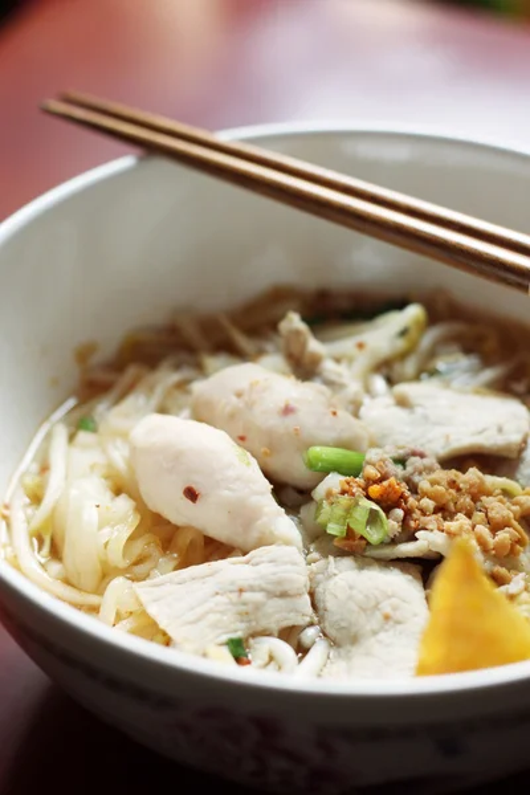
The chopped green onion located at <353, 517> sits 36 centimetres from the camera.
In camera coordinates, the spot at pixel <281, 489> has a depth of 39 centimetres.
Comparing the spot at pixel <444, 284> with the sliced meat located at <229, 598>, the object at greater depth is the spot at pixel <444, 284>.
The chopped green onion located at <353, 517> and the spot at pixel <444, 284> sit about 14 centimetres from each other.
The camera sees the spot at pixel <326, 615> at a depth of 35 centimetres.
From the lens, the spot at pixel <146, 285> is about 47 centimetres away.
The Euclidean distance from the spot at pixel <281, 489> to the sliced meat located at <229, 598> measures 5 centimetres.
